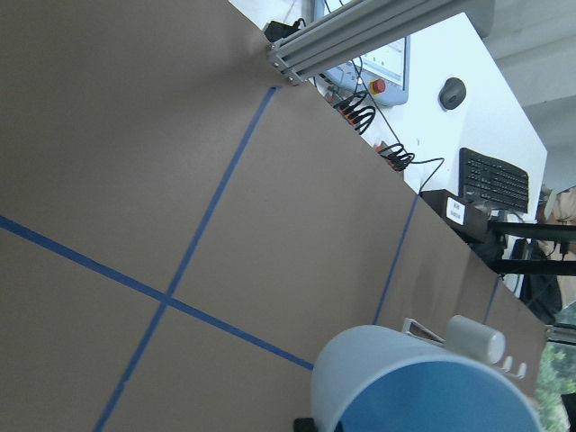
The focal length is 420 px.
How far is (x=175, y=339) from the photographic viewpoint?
0.52m

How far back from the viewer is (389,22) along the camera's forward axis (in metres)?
0.49

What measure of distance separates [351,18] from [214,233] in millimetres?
319

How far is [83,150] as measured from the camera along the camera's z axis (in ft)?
1.52

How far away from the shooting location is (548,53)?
7.206ft

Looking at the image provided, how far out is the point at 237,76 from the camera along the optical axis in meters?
0.59

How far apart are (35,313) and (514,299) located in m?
1.14

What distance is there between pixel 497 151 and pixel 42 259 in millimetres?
1311

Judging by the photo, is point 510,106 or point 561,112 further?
point 561,112

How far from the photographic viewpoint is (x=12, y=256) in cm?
41.6

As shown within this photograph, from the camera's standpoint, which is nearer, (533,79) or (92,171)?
(92,171)

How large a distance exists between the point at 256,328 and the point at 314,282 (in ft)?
0.42

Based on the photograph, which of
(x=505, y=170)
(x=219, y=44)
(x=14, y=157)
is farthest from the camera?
(x=505, y=170)

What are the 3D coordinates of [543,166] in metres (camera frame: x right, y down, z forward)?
(0.959, -0.194, 1.572)

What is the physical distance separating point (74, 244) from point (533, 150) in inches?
61.61

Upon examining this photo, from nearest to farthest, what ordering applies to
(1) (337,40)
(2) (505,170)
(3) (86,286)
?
(3) (86,286) → (1) (337,40) → (2) (505,170)

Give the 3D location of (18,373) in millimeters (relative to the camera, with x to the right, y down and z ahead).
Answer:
(-269, 155, 415)

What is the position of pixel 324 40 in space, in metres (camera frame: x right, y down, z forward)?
(0.047, -0.232, 0.547)

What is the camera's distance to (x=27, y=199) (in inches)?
16.79

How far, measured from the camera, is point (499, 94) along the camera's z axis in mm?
1356

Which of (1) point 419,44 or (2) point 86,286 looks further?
(1) point 419,44

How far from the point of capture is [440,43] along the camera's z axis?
1135 millimetres

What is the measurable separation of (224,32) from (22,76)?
267 millimetres
